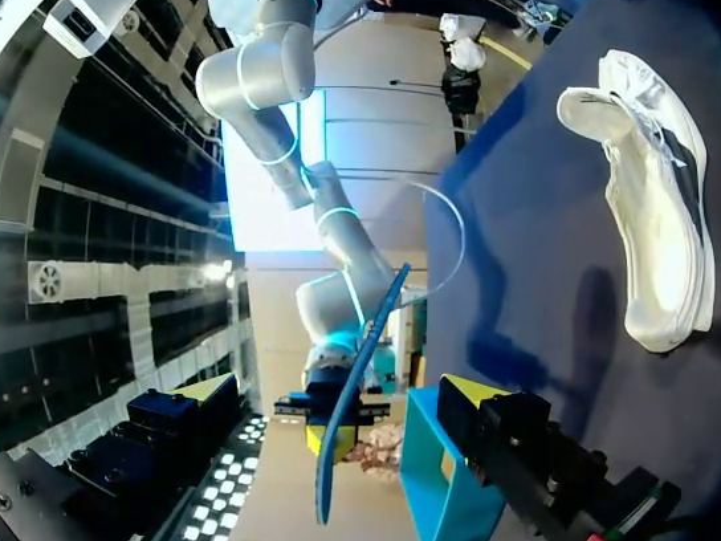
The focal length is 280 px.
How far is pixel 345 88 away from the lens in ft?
6.739

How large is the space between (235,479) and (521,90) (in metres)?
5.829

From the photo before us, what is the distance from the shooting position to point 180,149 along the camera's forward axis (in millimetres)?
3717

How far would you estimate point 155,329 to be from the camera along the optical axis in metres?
3.467

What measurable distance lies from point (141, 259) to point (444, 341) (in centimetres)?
417.9

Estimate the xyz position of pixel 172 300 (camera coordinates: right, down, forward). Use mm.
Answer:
(-3091, 494, 3880)

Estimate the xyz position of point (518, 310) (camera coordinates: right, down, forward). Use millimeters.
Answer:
(293, 73, 455)

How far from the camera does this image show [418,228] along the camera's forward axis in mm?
2246

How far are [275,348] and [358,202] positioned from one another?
1.470 m

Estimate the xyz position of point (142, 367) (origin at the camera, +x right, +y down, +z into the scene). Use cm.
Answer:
(-325.5, 148.2, 309.3)

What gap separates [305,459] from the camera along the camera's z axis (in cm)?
216.2

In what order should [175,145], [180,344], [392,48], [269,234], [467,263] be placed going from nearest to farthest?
[467,263], [269,234], [392,48], [175,145], [180,344]

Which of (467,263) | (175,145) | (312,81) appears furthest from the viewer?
(175,145)

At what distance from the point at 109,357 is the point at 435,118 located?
15.551 feet

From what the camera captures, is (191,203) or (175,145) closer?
(175,145)

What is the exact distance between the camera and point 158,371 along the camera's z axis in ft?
11.226

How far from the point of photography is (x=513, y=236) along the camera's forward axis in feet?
1.565

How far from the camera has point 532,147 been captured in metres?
0.386

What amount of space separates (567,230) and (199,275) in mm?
5340

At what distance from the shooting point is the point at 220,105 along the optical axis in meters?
0.337

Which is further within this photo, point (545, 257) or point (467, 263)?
point (467, 263)

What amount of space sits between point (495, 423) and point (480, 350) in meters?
0.600
